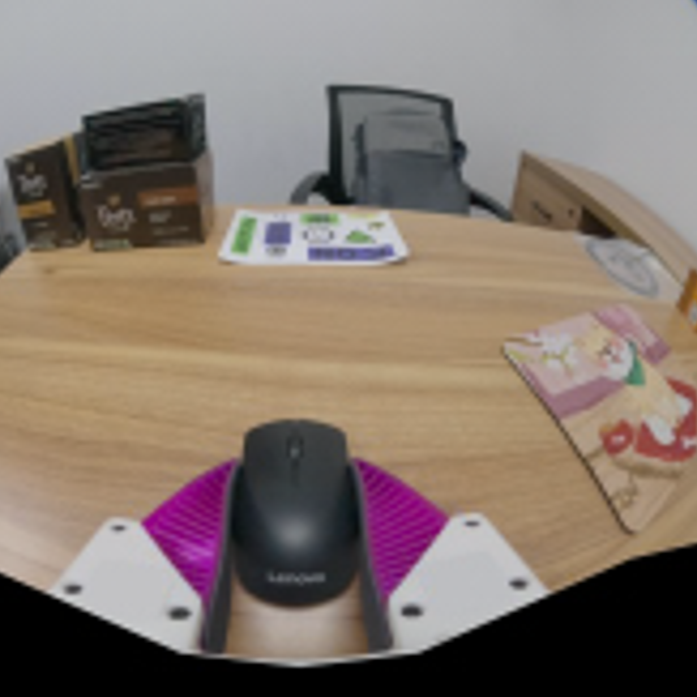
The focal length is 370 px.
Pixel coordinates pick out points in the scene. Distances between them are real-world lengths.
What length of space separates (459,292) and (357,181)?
770mm

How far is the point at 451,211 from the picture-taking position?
0.976 m

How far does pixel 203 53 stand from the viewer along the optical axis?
3.464ft

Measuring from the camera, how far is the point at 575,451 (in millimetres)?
223

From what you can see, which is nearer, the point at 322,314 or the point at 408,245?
the point at 322,314

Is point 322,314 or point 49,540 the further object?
point 322,314

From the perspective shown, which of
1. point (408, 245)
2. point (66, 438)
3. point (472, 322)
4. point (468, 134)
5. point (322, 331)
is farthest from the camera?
point (468, 134)

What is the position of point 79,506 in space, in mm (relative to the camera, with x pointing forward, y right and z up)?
(159, -150, -95)

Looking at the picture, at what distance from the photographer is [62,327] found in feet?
0.873

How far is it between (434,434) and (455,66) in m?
1.583

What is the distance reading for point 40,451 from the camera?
177 millimetres

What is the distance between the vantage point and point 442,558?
89 mm

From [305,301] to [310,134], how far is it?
1.336 m

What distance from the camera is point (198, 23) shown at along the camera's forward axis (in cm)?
95.5

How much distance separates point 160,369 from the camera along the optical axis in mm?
248

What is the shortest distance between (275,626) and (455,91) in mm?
1705

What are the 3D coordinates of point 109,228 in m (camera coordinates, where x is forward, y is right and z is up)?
(0.348, -0.270, 0.136)

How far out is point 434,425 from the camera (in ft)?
0.776

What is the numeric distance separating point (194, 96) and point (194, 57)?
125.7cm

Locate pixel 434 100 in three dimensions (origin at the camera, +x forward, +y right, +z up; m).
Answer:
(1.006, 0.309, 0.797)

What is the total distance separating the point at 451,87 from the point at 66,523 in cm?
171.5

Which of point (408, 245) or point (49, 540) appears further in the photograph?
point (408, 245)

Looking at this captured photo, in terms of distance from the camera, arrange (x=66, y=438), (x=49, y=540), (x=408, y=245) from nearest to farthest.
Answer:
(x=49, y=540), (x=66, y=438), (x=408, y=245)
